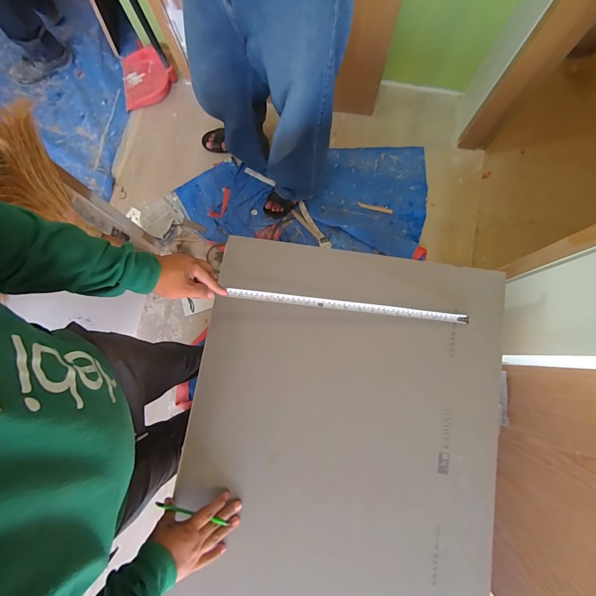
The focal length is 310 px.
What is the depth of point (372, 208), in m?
1.352
